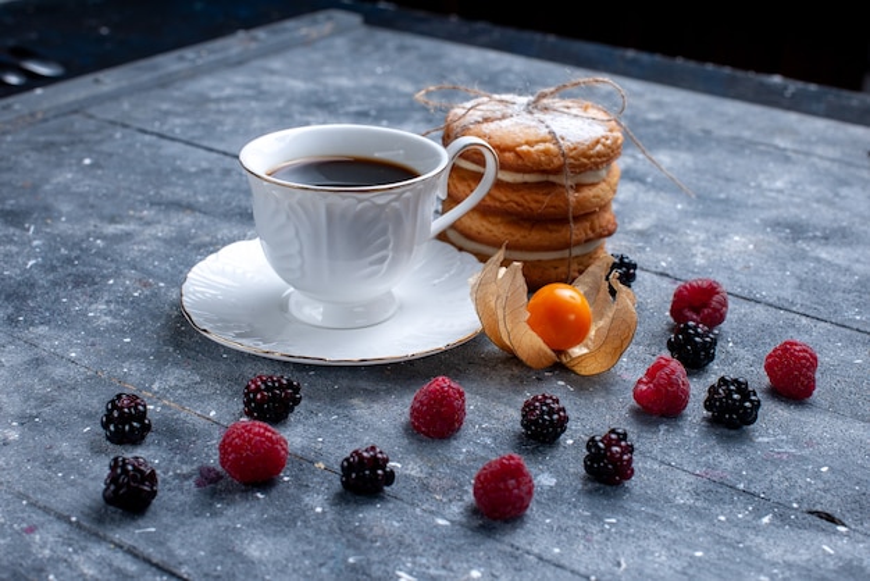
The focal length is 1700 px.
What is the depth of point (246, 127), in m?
1.07
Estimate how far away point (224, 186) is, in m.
0.96
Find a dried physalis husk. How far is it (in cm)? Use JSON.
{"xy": [527, 344], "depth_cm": 75.3}
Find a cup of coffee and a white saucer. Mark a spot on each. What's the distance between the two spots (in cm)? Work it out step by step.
Cup of coffee: pixel (350, 213), depth ≈ 75.3 cm
White saucer: pixel (275, 334), depth ≈ 76.7 cm
Offset in the image plane ≈ 6.4 cm
Depth offset = 76.7 − 75.3 = 1.4 cm
Total distance = √(offset in the image plane² + depth offset²) = √(6.4² + 1.4²) = 6.6 cm
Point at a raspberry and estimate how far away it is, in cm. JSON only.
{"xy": [252, 452], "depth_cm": 66.2}
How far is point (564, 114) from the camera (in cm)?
84.1
